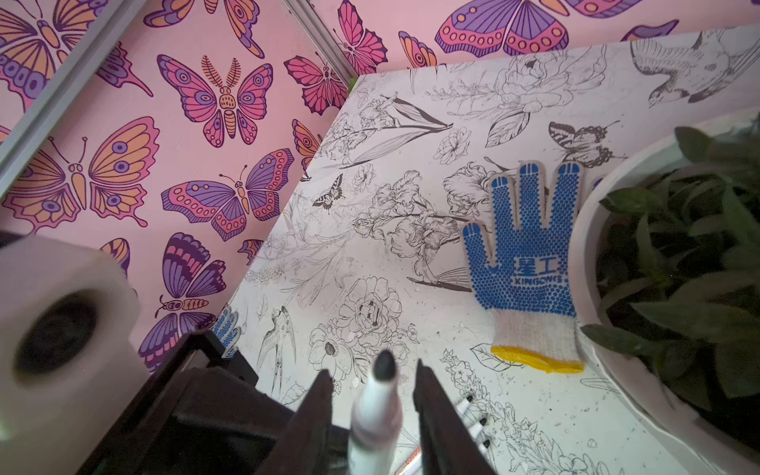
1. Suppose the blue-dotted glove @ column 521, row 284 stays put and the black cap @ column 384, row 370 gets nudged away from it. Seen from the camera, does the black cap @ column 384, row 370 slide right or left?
Left.
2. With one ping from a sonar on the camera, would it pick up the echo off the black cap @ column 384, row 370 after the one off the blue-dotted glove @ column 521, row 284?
No.
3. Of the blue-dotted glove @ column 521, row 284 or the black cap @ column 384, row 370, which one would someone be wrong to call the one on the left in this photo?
The blue-dotted glove.
